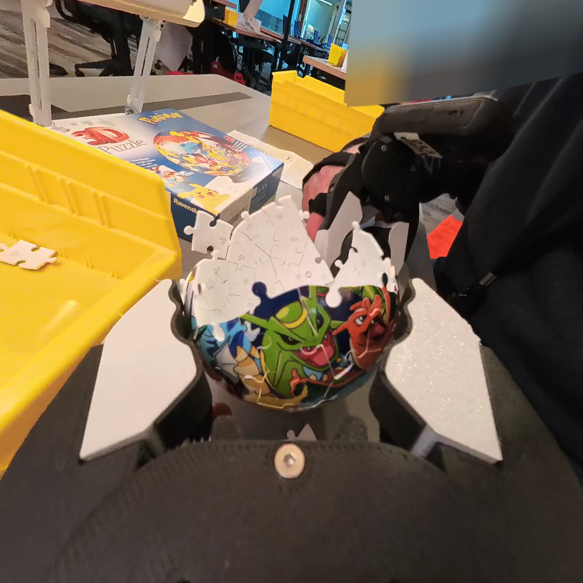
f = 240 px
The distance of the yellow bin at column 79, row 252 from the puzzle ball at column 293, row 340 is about 0.21 m.
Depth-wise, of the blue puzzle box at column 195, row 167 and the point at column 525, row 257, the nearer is the point at column 525, row 257.
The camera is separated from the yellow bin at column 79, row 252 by 0.20 m.
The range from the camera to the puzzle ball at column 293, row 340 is 0.10 m.
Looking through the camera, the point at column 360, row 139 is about 0.30 m away.
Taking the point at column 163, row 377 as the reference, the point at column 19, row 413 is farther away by 0.03 m.
